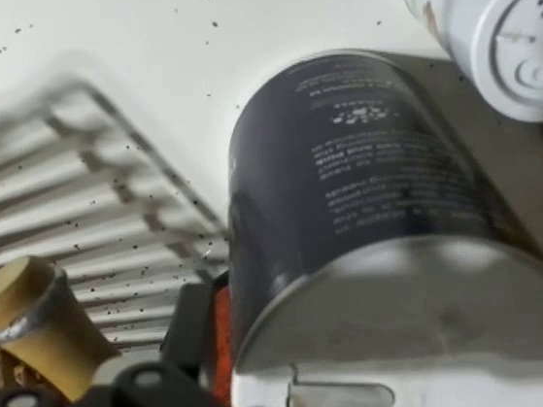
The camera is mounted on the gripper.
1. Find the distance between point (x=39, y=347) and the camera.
The camera is 16 centimetres from point (x=39, y=347).
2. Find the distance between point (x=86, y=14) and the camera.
The camera is 25 centimetres from point (x=86, y=14).
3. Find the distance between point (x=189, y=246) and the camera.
The camera is 30 centimetres from point (x=189, y=246).
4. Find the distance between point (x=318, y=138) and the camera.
The camera is 20 centimetres from point (x=318, y=138).
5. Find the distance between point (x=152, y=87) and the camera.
The camera is 26 centimetres from point (x=152, y=87).
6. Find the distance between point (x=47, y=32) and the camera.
The camera is 25 centimetres from point (x=47, y=32).
